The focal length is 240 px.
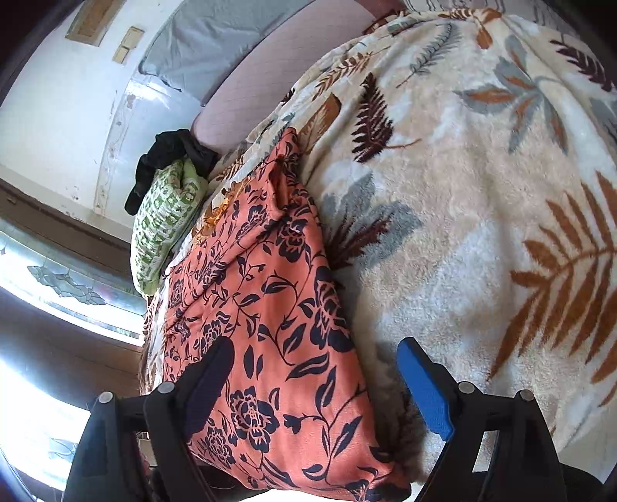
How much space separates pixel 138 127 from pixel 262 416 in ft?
3.774

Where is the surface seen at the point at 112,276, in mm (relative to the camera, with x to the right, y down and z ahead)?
(-1137, 25, 983)

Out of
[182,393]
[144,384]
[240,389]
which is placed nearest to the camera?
[182,393]

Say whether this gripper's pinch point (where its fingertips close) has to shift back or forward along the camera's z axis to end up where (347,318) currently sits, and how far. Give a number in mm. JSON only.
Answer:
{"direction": "forward", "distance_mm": 44}

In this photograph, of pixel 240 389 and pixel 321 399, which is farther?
pixel 240 389

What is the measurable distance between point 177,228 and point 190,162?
9.29 inches

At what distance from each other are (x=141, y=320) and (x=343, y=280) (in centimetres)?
131.9

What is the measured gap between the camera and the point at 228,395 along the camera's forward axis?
0.750 ft

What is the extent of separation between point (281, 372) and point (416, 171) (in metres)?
0.201

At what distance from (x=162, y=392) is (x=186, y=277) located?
0.448m

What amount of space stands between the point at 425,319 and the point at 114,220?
64.26 inches

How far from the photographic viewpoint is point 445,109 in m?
0.161

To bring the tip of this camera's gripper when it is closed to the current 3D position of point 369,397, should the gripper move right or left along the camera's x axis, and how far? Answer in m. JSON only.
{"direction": "right", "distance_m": 0.036}

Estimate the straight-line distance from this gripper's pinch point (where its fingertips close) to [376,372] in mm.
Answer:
51

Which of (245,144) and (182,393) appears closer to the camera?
(182,393)

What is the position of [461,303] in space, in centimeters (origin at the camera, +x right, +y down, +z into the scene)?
(8.6, 1.8, 11.7)

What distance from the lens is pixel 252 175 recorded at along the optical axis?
0.434 m

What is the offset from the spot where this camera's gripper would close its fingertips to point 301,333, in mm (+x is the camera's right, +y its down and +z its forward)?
(-10, 13, 59)

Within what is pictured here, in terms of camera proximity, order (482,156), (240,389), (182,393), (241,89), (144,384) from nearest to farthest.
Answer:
(182,393)
(482,156)
(240,389)
(241,89)
(144,384)

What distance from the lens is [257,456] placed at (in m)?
0.181

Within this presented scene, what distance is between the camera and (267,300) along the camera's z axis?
22.4 cm

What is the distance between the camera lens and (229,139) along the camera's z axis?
22.59 inches

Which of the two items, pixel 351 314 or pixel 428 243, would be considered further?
pixel 351 314

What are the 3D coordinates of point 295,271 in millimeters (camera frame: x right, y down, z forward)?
(-17, 0, 228)

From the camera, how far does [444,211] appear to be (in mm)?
144

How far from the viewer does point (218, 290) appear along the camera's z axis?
1.087ft

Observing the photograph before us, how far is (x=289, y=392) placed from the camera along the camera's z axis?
0.167 metres
